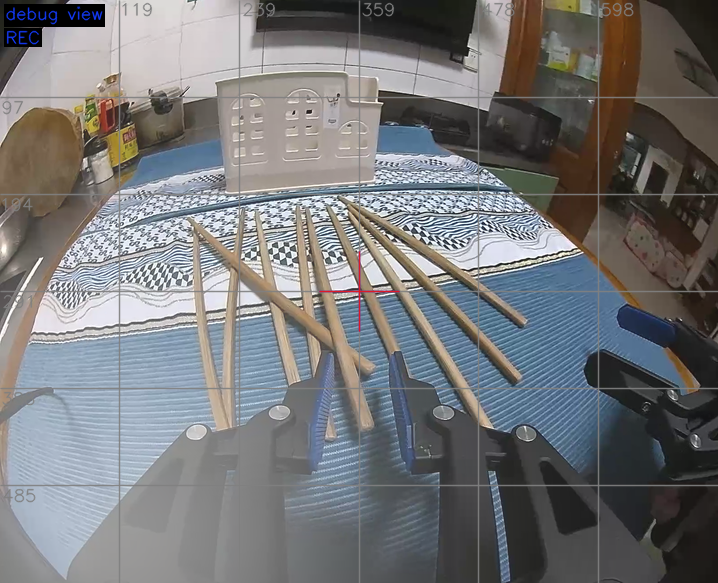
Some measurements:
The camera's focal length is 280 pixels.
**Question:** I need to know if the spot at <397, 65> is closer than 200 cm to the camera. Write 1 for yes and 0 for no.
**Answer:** 1

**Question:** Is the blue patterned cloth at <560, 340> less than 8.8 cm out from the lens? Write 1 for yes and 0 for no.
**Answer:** 0

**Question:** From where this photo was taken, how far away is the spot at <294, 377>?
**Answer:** 14.3 cm.

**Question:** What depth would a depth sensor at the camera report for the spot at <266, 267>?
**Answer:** 20.7 cm.

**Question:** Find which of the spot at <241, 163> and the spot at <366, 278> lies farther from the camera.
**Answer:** The spot at <241, 163>.

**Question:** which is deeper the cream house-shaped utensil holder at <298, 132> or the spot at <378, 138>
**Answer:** The spot at <378, 138>.

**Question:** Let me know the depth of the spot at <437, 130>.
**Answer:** 85.2 cm.

